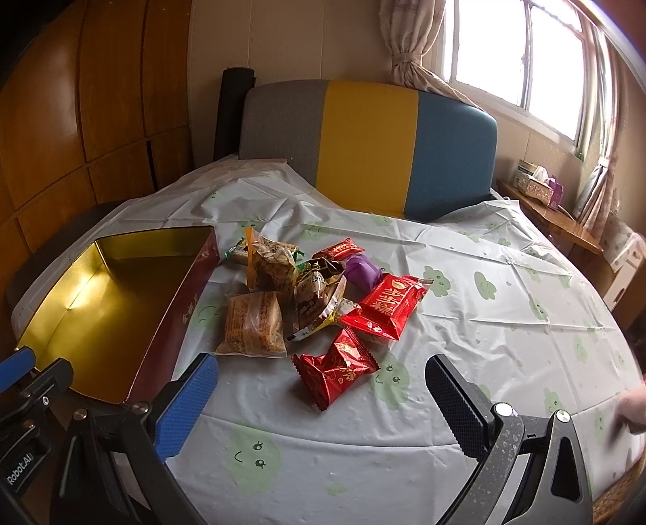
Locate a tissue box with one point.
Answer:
(533, 181)

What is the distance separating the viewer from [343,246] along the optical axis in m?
0.36

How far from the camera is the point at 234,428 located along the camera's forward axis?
6.80 inches

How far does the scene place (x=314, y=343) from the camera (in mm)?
249

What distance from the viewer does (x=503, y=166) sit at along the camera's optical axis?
970mm

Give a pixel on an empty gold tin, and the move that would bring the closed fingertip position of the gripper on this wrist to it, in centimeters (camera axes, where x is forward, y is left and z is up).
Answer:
(182, 307), offset (10.0, 14.5, 1.1)

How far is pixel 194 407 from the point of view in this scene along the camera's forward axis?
0.263 feet

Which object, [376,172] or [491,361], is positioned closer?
[491,361]

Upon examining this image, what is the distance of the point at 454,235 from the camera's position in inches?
18.21

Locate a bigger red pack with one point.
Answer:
(388, 305)

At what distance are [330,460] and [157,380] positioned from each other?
0.525 ft

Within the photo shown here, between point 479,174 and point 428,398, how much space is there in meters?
0.97

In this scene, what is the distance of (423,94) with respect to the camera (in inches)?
28.09

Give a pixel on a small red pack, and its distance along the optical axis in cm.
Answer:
(337, 370), 19.8 cm

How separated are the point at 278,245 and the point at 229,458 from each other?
23.3 centimetres

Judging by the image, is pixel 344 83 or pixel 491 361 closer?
pixel 491 361

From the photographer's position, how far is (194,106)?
1.06 metres

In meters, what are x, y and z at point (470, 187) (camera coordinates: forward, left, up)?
(0.824, -0.608, 0.384)

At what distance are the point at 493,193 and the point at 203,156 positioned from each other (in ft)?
5.18

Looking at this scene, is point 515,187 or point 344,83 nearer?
point 344,83

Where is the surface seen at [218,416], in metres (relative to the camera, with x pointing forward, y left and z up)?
(0.180, 0.089, -0.116)

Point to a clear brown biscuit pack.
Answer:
(252, 323)
